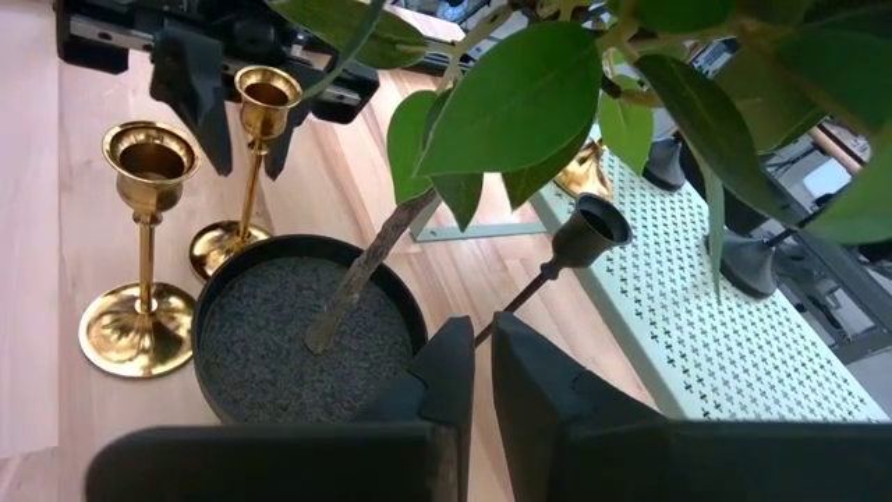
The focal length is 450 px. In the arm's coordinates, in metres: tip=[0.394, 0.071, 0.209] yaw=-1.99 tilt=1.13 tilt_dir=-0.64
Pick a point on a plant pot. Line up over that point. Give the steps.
Plant pot: pixel (271, 384)
Spot straight below the gripper: (485, 329)
Offset right in the picture ≈ -0.037 m
Offset up in the picture ≈ 0.038 m, after correcting for the viewing angle (in raw pixels, the point is below the landing spot)
Picture right, in the arm's axes = (cos(yaw), sin(yaw)) = (cos(-1.99), sin(-1.99)) = (-0.407, -0.913)
Picture up, in the arm's axes = (-sin(yaw), cos(yaw)) = (0.913, -0.407)
Move = offset right * picture right + offset up * picture up = -0.037 * (-0.407, -0.913) + 0.038 * (0.913, -0.407) = (0.050, 0.018) m
New position = tip + move = (0.394, 0.071) + (0.050, 0.018) = (0.444, 0.089) m
Distance to move = sqrt(0.050^2 + 0.018^2) = 0.053 m
Lined up to begin with (within 0.02 m)? 0.053 >= 0.02, so no
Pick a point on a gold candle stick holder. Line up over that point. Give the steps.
Gold candle stick holder: pixel (134, 333)
Spot straight below the gripper: (485, 329)
Offset right in the picture ≈ -0.120 m
Offset up in the picture ≈ 0.085 m
Picture right, in the arm's axes = (cos(yaw), sin(yaw)) = (cos(-1.99), sin(-1.99)) = (-0.407, -0.913)
Picture up, in the arm's axes = (-sin(yaw), cos(yaw)) = (0.913, -0.407)
Move = offset right * picture right + offset up * picture up = -0.120 * (-0.407, -0.913) + 0.085 * (0.913, -0.407) = (0.126, 0.075) m
New position = tip + move = (0.394, 0.071) + (0.126, 0.075) = (0.520, 0.146) m
Distance to move = sqrt(0.126^2 + 0.075^2) = 0.147 m
Lined up to begin with (within 0.02 m)? 0.147 >= 0.02, so no
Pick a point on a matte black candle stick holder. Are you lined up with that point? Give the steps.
Matte black candle stick holder: pixel (595, 230)
Spot straight below the gripper: (485, 329)
Offset right in the picture ≈ 0.080 m
Offset up in the picture ≈ 0.090 m
Picture right, in the arm's axes = (cos(yaw), sin(yaw)) = (cos(-1.99), sin(-1.99)) = (-0.407, -0.913)
Picture up, in the arm's axes = (-sin(yaw), cos(yaw)) = (0.913, -0.407)
Move = offset right * picture right + offset up * picture up = 0.080 * (-0.407, -0.913) + 0.090 * (0.913, -0.407) = (0.050, -0.110) m
New position = tip + move = (0.394, 0.071) + (0.050, -0.110) = (0.444, -0.039) m
Distance to move = sqrt(0.050^2 + (-0.110)^2) = 0.121 m
Lined up (within 0.02 m)? 0.121 >= 0.02, so no
